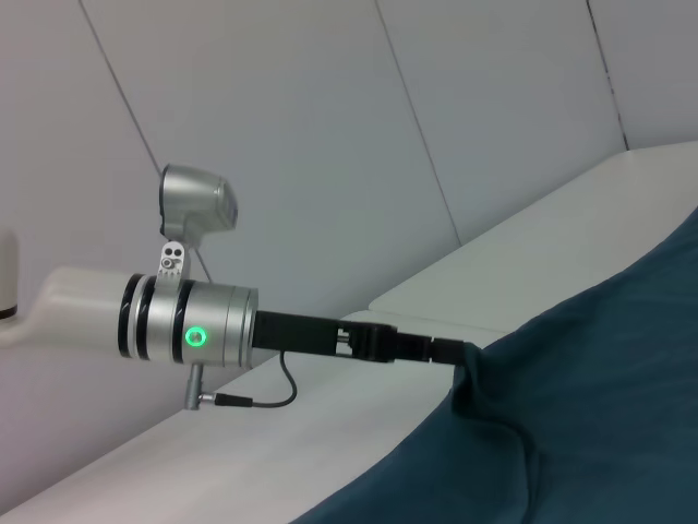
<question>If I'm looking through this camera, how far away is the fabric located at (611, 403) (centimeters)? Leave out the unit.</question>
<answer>48.5</answer>
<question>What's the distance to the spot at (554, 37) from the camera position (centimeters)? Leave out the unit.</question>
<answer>112.2</answer>
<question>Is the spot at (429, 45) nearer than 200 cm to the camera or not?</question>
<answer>yes</answer>
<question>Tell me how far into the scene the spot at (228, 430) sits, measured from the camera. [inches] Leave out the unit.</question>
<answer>28.1</answer>
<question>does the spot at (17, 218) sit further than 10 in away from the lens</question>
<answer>yes</answer>
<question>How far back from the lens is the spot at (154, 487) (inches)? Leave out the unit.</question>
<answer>25.7</answer>
